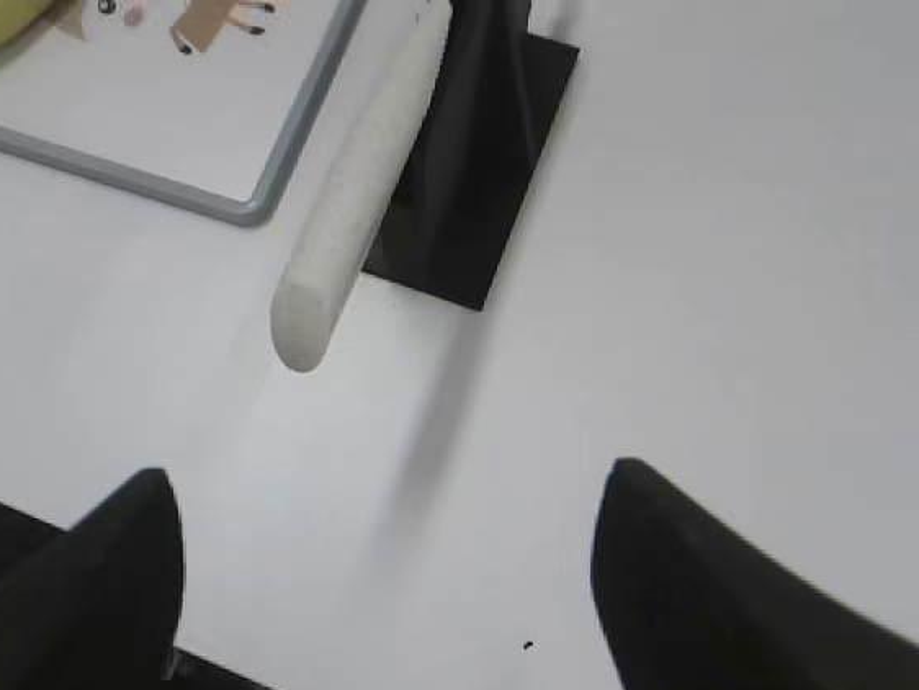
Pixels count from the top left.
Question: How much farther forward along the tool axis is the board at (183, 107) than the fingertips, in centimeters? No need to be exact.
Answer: roughly 34 centimeters

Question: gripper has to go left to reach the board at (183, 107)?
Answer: yes

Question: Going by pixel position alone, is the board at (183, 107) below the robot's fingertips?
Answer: no

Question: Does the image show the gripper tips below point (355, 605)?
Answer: no

